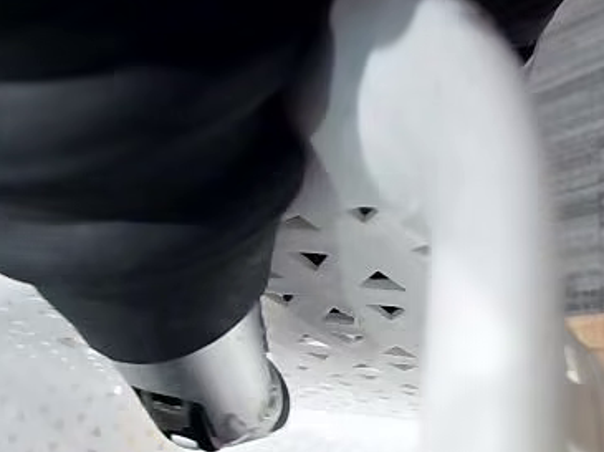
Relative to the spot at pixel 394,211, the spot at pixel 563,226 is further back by sixty-one centimetres.
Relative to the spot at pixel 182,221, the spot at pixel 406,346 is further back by eight centimetres.
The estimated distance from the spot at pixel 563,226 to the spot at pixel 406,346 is sixty-five centimetres.
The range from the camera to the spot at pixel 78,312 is eight centimetres.
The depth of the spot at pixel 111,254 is six centimetres.
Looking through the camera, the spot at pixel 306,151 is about seven centimetres away.
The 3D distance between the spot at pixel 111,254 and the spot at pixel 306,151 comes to three centimetres.
